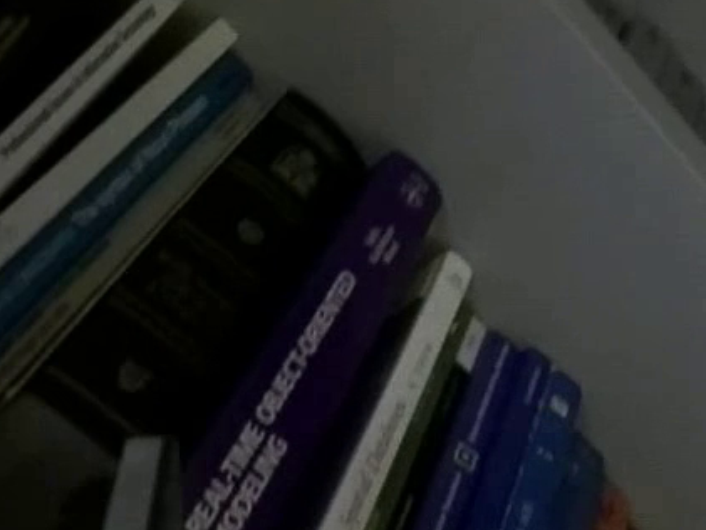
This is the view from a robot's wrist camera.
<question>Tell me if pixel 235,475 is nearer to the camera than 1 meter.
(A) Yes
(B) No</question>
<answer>(A) Yes</answer>
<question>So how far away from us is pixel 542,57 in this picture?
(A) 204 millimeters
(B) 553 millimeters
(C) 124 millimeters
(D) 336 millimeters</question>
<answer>(B) 553 millimeters</answer>
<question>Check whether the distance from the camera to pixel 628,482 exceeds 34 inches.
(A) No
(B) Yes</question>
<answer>(A) No</answer>
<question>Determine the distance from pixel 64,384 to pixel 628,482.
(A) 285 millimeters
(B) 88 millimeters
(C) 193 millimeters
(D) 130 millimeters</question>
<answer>(A) 285 millimeters</answer>
